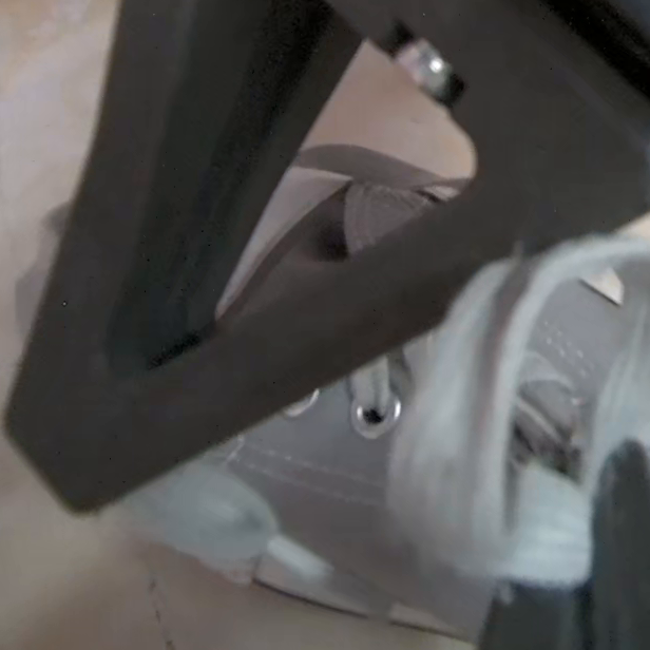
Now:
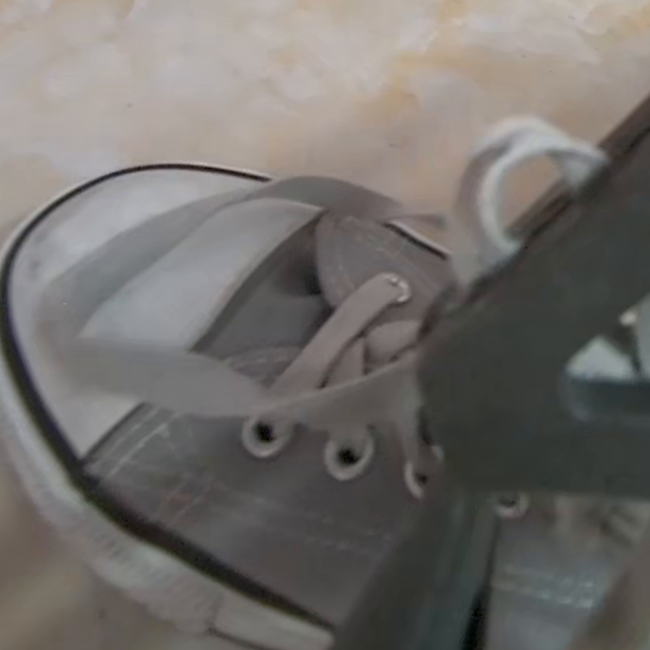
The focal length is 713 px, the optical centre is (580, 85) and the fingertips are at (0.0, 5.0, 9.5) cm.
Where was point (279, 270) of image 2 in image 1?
[307, 237]
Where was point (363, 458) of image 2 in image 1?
[386, 413]
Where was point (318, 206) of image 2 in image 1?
[347, 175]
